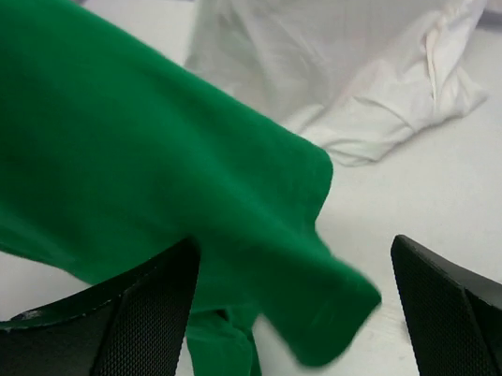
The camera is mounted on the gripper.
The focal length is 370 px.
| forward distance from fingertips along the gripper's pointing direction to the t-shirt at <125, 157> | 0.006 meters. |
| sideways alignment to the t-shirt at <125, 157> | 0.058 meters left. |
